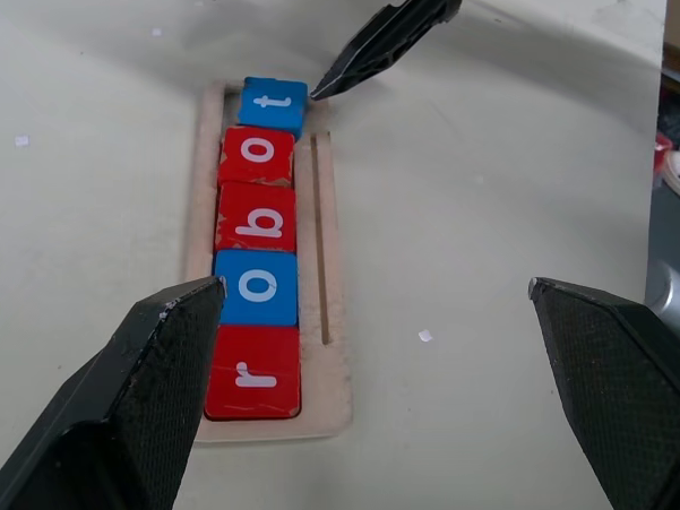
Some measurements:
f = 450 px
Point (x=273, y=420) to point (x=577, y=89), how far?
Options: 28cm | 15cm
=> 28cm
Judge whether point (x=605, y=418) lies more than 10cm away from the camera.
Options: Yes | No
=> No
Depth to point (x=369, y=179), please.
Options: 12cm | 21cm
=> 21cm
